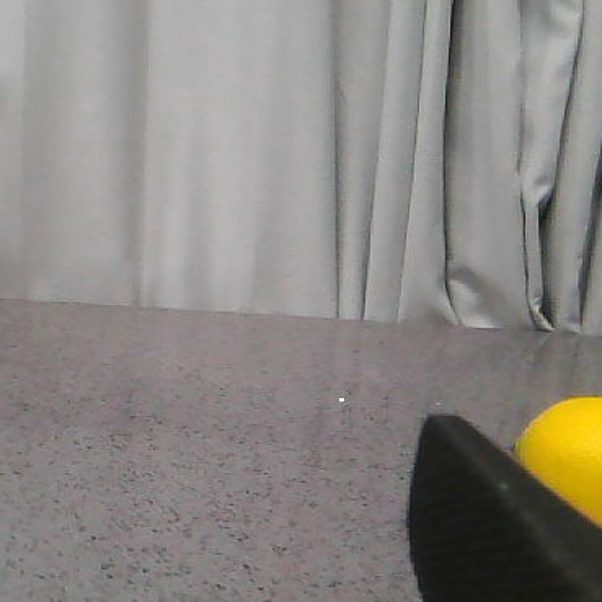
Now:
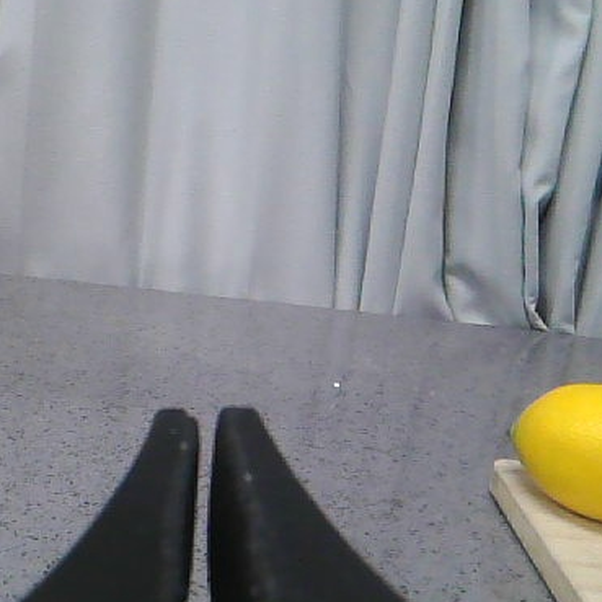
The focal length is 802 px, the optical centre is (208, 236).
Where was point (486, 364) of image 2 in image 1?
[492, 370]
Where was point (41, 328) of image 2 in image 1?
[45, 355]
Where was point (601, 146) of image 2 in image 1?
[598, 144]
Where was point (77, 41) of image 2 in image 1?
[69, 65]
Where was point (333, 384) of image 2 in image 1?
[338, 399]
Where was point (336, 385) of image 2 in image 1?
[341, 400]
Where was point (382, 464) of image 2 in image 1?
[388, 482]
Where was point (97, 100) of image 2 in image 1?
[91, 122]
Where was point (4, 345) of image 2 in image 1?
[8, 374]
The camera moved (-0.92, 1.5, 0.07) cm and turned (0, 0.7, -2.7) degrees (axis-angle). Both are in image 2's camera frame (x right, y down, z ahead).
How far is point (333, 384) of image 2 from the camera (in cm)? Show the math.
Match in image 1: (338, 399)
Lens distortion: small
Corrected for the turn = (338, 399) rotated by (0, -0.7, 2.7) degrees = (320, 404)
Parallax in y = 404 − 384 = 20 px
Pixels from centre = 404 − 236 = 168 px
Depth = (focal length × move down − pixels from centre × move ahead) ÷ parallax = (802 × 1.5 − 168 × 0.07) ÷ 20 = (1203 − 11.76) ÷ 20 = 1191.24 ÷ 20 = 59.6 cm
